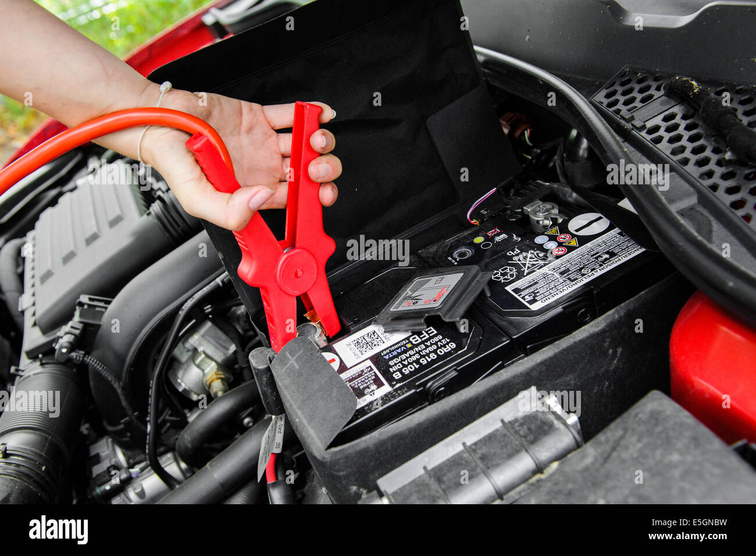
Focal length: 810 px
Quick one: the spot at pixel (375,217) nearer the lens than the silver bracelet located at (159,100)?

No

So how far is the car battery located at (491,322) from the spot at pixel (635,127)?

Around 7.0 inches

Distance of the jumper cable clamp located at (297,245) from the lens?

Around 23.4 inches

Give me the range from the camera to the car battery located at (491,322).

Around 22.8 inches

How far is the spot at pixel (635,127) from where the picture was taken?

Around 23.3 inches

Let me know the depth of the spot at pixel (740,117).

Around 21.6 inches

